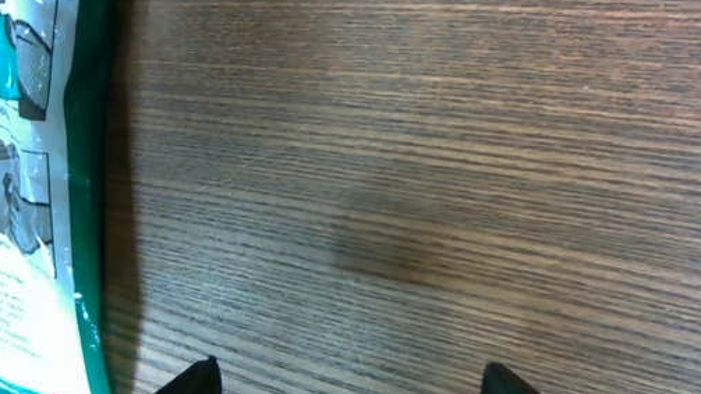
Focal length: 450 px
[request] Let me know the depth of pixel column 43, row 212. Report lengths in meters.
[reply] ~0.133 m
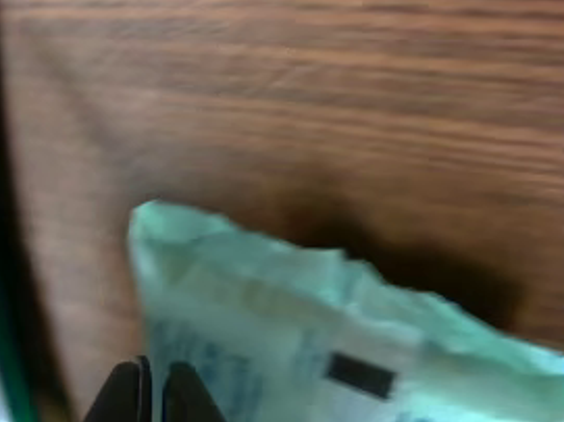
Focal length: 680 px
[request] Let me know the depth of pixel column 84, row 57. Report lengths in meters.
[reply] ~0.148 m
